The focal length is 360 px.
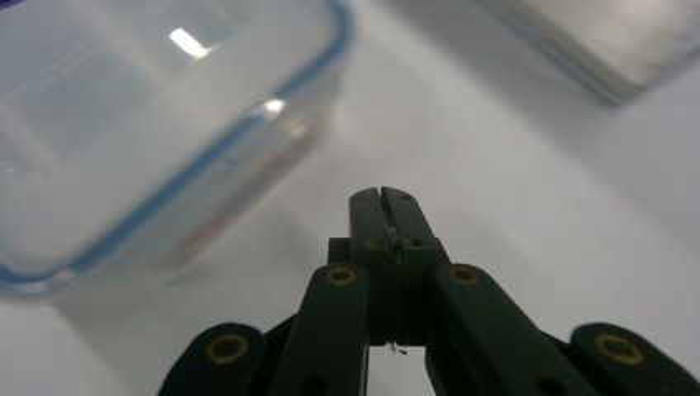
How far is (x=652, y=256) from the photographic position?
17.1 cm

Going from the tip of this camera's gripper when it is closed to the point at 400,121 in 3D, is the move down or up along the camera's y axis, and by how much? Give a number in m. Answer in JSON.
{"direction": "up", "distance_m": 0.045}

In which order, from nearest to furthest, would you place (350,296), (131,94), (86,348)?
1. (350,296)
2. (86,348)
3. (131,94)

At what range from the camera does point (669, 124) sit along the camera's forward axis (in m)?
0.190

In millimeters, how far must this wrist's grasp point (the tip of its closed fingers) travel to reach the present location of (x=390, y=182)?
63

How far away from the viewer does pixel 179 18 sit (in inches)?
7.41

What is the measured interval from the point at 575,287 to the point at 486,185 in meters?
0.062

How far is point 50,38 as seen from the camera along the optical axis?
179mm

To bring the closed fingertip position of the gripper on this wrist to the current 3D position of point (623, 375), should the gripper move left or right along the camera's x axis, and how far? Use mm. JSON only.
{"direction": "right", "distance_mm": 31}

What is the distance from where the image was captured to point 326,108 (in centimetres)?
18.0

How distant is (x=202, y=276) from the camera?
155mm

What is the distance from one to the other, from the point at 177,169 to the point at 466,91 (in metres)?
0.149

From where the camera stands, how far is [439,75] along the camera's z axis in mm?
189

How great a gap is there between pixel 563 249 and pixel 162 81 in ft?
0.694

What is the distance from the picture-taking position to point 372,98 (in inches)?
7.22

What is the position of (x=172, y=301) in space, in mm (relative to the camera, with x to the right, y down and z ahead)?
(-75, 44, 151)

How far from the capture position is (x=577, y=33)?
0.187m

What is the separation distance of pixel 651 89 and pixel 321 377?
238 millimetres

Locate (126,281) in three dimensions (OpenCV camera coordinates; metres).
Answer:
(-0.095, 0.036, 0.152)

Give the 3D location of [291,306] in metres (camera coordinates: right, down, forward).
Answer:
(-0.025, 0.047, 0.155)

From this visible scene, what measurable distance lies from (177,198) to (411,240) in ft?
0.209

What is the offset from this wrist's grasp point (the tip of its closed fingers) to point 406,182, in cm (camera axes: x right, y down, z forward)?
(1.9, -1.4, 6.1)

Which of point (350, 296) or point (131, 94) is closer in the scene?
point (350, 296)

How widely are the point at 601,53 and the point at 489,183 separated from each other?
9.3 cm

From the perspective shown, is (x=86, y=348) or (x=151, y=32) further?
(x=151, y=32)

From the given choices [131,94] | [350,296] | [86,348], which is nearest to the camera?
[350,296]
